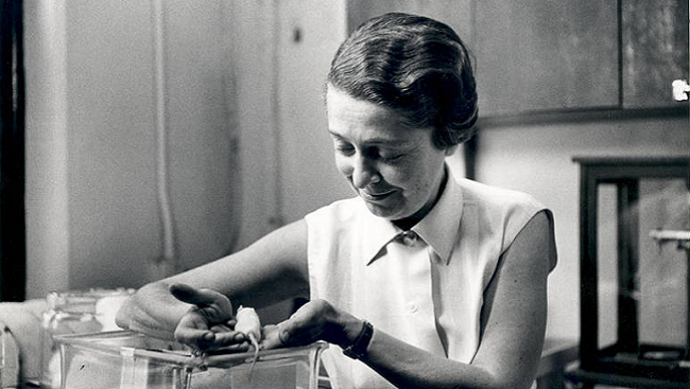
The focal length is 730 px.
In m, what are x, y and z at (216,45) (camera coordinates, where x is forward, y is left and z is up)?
(1.43, 0.25, 0.29)

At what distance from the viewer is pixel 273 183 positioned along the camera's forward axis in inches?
56.9

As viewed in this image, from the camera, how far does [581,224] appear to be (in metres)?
1.44

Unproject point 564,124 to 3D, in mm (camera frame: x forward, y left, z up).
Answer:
(1665, -502, 160)

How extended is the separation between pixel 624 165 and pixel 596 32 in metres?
0.25

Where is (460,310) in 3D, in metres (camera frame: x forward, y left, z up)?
(0.95, -0.15, -0.15)

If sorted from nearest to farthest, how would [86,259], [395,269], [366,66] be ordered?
[366,66] < [395,269] < [86,259]

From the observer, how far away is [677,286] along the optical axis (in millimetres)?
1500

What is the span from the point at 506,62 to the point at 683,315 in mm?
633

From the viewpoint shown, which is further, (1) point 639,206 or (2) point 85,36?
(1) point 639,206

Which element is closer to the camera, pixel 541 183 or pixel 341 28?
pixel 341 28

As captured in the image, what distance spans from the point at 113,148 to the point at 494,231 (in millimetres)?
784

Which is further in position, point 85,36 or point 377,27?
point 85,36

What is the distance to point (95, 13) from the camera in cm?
127

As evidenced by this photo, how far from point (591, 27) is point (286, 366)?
90cm

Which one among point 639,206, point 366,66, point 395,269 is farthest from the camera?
point 639,206

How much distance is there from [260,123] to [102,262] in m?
0.41

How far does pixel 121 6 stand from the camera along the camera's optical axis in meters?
1.31

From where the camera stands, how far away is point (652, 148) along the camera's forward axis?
4.97 ft

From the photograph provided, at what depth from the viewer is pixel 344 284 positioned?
1035 millimetres

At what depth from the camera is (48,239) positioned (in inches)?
47.8

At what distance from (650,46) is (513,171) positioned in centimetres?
57

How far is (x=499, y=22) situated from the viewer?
1414mm
